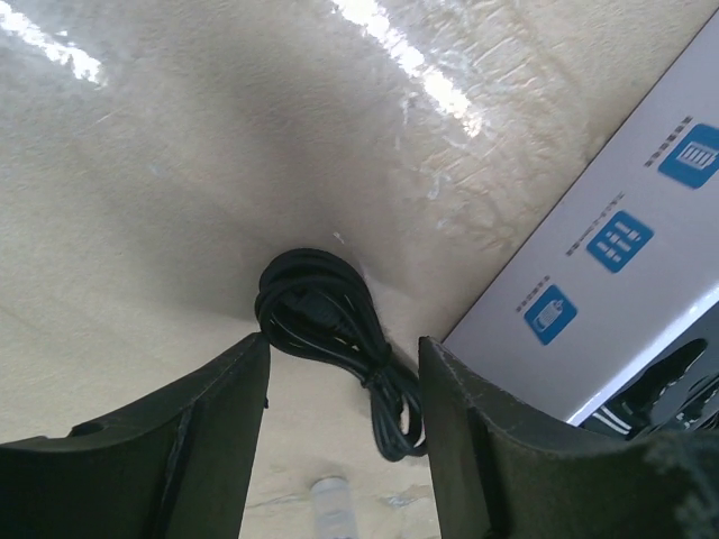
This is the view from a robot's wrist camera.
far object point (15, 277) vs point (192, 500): point (15, 277)
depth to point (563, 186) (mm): 152
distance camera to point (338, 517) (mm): 211
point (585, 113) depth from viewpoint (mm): 138
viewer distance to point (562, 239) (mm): 146
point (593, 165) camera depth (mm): 147
